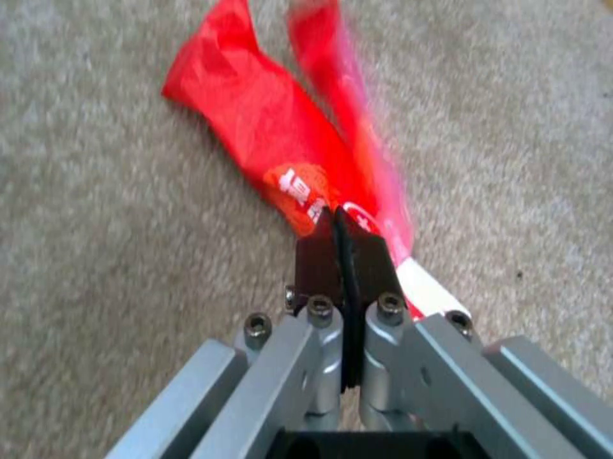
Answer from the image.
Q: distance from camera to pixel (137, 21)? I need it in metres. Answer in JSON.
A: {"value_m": 0.175}
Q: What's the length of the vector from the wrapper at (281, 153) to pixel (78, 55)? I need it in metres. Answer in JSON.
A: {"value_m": 0.114}
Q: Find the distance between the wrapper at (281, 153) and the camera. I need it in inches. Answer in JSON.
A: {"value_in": 5.7}
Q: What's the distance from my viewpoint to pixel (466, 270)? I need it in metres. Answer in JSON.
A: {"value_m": 0.187}
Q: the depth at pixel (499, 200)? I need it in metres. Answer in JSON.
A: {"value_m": 0.216}
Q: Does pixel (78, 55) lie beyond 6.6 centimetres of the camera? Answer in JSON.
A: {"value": true}
